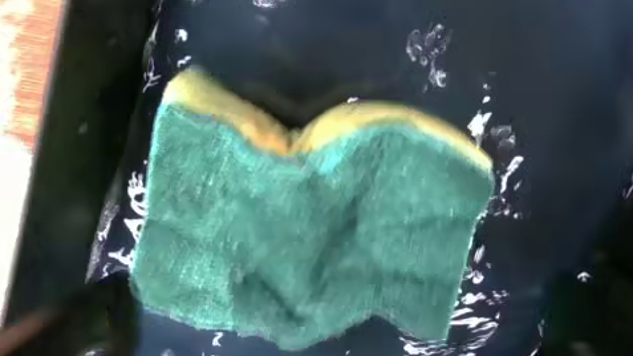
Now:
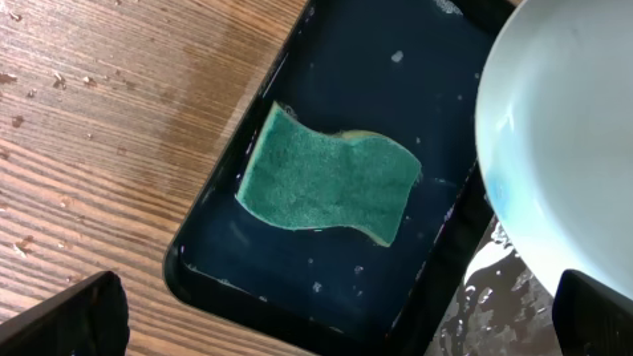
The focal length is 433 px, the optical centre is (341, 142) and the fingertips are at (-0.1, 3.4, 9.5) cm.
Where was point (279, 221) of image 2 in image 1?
[216, 317]
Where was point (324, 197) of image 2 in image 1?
[287, 275]
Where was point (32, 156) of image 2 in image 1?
out of view
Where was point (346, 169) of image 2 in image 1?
[320, 215]
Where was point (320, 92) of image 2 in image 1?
[272, 16]
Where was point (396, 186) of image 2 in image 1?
[437, 229]
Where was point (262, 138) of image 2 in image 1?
[150, 165]
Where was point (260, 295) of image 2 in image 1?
out of view
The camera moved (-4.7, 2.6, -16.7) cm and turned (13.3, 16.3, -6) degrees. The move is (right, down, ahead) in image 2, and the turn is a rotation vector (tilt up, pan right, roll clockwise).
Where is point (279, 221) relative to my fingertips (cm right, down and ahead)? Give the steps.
Match in image 1: (216, 317)
Lens distortion: small
With the camera's turn undone = (216, 317) rotated by (-13.3, -16.3, 6) degrees = (3, 464)
Parallax in x = 3 - 279 = -276 px
Pixels from centre = 3 - 341 = -338 px
Depth = (focal length * move right - pixels from centre * move ahead) / parallax = (433 * (-4.7) - (-338) * (-16.7)) / (-276) = (-2035.1 - 5644.6) / (-276) = -7679.7 / (-276) = 27.8 cm
Right of the camera = (x - centre x) * depth / focal length = (279 - 341) * 27.8 / 433 = -4.0 cm
Down from the camera = (y - centre y) * depth / focal length = (221 - 142) * 27.8 / 433 = 5.1 cm
Offset = (right, down, depth) - fingertips = (-4.0, 5.1, 27.8) - (-0.1, 3.4, 9.5) = (-3.9, 1.7, 18.3) cm
Between the fingers? no
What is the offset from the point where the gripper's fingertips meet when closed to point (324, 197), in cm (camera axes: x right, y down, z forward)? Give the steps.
Match in image 1: (287, 275)
Lens distortion: small
With the camera's turn undone = (287, 275) rotated by (-13.3, -16.3, 6) degrees = (116, 400)
Parallax in x = 116 - 324 = -208 px
Pixels from centre = 116 - 341 = -225 px
Depth = (focal length * move right - pixels from centre * move ahead) / parallax = (433 * (-4.7) - (-225) * (-16.7)) / (-208) = (-2035.1 - 3757.5) / (-208) = -5792.6 / (-208) = 27.8 cm
Right of the camera = (x - centre x) * depth / focal length = (324 - 341) * 27.8 / 433 = -1.1 cm
Down from the camera = (y - centre y) * depth / focal length = (197 - 142) * 27.8 / 433 = 3.5 cm
Offset = (right, down, depth) - fingertips = (-1.1, 3.5, 27.8) - (-0.1, 3.4, 9.5) = (-1.0, 0.1, 18.3) cm
Between the fingers? no
